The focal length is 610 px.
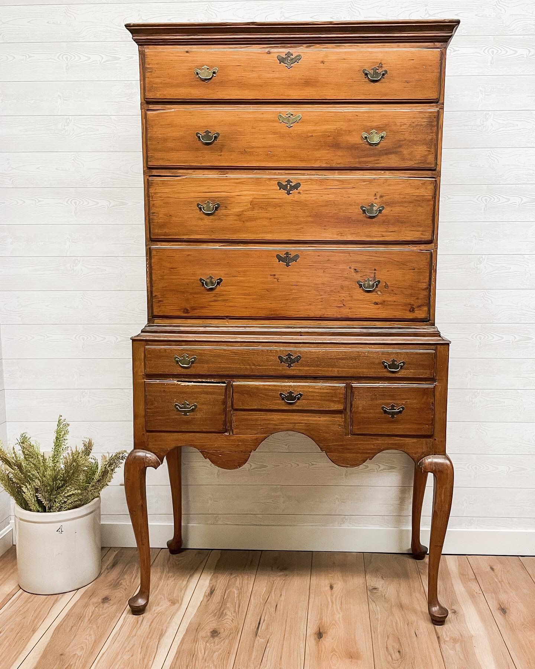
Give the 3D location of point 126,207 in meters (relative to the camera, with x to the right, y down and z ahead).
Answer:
(-0.57, -0.51, 2.46)

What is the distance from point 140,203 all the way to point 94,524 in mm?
1269

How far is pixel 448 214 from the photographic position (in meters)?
2.40

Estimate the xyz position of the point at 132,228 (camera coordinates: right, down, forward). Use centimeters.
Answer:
(-55, -43, 247)

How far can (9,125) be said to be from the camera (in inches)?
96.6

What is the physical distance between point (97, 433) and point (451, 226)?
5.53 ft

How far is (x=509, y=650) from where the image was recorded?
1878 mm

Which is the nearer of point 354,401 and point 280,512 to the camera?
point 354,401

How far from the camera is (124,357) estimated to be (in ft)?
8.31

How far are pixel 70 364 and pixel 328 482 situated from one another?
1.19 metres

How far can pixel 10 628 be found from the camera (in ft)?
6.54

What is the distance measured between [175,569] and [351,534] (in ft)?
2.41

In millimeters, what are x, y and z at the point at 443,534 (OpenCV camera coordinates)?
(581, 661, 2012)

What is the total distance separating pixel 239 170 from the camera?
76.9 inches

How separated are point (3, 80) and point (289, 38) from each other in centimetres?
125

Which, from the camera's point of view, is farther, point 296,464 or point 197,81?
point 296,464

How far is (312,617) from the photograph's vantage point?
80.7 inches

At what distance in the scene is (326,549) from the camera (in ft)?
8.38

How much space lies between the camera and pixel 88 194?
2465 mm

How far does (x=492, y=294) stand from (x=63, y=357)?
178 centimetres

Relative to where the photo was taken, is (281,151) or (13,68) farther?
(13,68)
